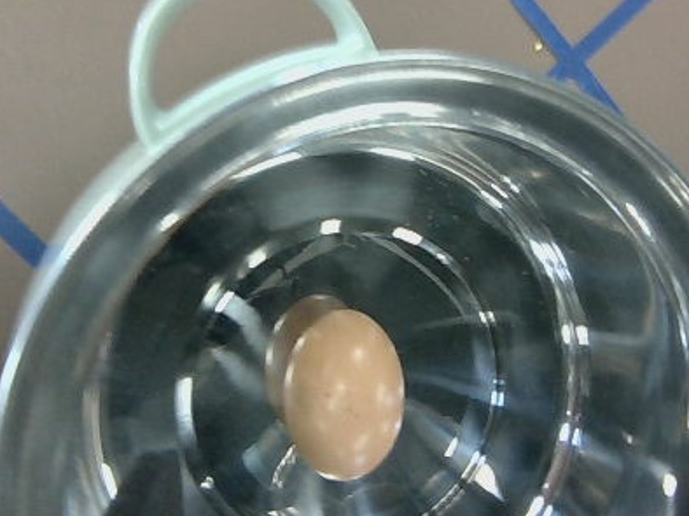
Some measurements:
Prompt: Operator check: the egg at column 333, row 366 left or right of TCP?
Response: left

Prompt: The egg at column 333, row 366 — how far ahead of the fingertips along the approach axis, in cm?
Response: approximately 10.8 centimeters

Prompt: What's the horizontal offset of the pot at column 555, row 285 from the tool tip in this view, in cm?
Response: right 6.4 centimeters

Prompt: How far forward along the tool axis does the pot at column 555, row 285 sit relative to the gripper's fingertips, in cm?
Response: approximately 15.6 centimeters

